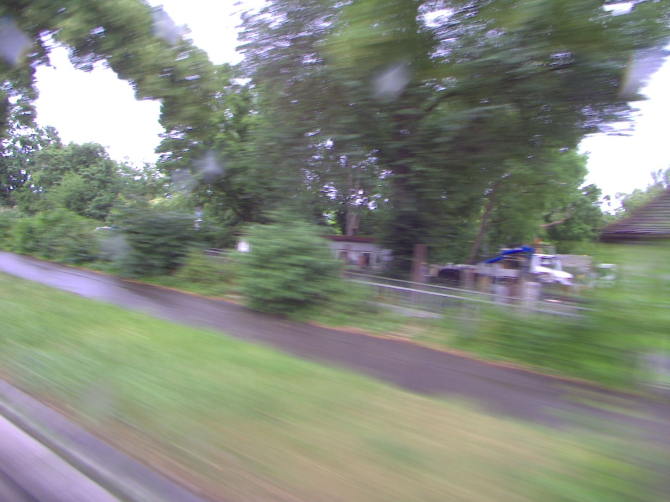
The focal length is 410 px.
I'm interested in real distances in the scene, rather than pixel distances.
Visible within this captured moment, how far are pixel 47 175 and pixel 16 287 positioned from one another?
140 feet

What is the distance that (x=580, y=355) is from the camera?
590cm

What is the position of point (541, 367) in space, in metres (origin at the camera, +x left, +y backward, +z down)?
(-3.08, -6.12, 1.68)

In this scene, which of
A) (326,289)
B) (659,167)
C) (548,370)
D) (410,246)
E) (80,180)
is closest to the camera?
(659,167)

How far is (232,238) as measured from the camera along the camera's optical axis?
28971 mm

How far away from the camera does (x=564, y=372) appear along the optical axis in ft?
19.4

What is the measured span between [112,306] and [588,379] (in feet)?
23.4

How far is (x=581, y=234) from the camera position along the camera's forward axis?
52.6m

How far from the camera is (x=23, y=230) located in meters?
14.0

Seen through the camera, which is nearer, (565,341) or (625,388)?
(625,388)

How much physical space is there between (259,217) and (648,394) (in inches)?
1049

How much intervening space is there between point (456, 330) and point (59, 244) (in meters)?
12.4

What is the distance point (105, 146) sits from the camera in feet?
145

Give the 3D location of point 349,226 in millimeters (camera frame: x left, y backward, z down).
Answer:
(-1173, -34883, -1921)

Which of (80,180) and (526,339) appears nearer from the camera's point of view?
(526,339)

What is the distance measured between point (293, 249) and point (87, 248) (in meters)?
8.11

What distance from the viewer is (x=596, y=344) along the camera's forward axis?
5.89m

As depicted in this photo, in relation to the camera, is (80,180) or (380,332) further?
(80,180)

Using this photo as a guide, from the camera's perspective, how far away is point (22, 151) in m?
55.6

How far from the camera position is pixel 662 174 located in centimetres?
208

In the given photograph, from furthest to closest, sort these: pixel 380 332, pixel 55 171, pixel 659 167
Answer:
pixel 55 171 > pixel 380 332 > pixel 659 167

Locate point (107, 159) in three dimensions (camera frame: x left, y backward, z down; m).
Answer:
(20.63, -37.58, -8.00)

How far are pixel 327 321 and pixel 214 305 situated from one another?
2.82m
